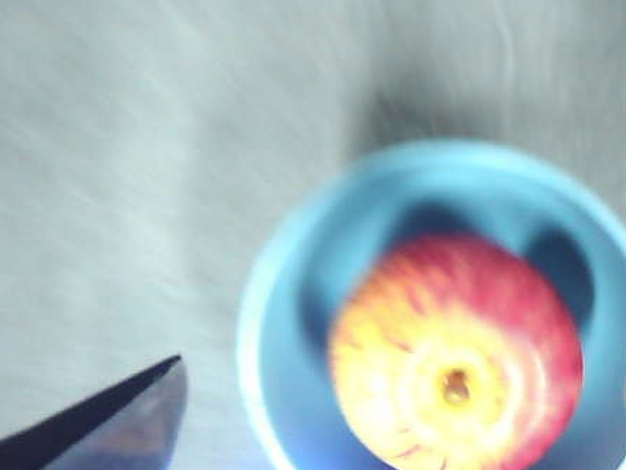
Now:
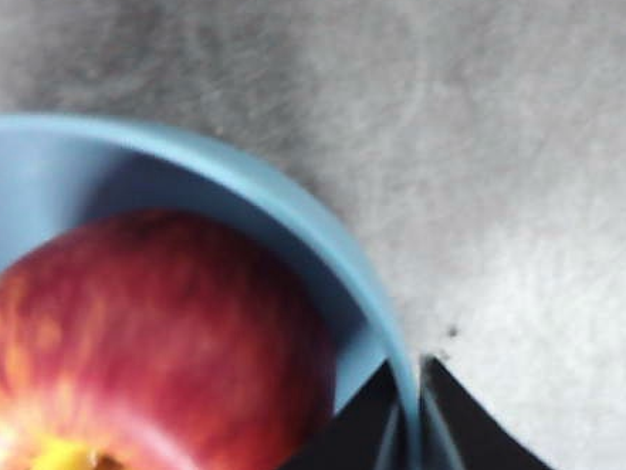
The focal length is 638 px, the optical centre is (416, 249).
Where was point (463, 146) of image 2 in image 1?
out of view
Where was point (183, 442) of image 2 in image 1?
[536, 326]
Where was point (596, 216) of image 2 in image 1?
out of view
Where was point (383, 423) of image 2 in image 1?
on the gripper
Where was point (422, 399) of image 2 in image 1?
on the gripper
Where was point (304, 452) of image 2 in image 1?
on the gripper
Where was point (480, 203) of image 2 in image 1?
out of view
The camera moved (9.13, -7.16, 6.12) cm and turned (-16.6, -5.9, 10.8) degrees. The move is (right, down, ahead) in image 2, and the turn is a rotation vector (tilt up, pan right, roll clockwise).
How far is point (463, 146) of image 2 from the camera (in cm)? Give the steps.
In image 1: out of view, so can't triangulate
Depth ≈ 15.1 cm
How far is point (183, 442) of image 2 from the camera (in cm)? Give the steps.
In image 1: (536, 326)
Lens distortion: small
With the camera's turn undone = (536, 326) rotated by (16.6, 5.9, -10.8) degrees = (603, 109)
Shift in x = 603 - 183 = 420 px
Pixels from centre = 603 - 416 = 187 px
Depth = (focal length × move right - pixels from centre × move ahead) / shift = (638 × 9.13 - 187 × 6.12) / 420 = (5824.94 - 1144.44) / 420 = 4680.5 / 420 = 11.1 cm
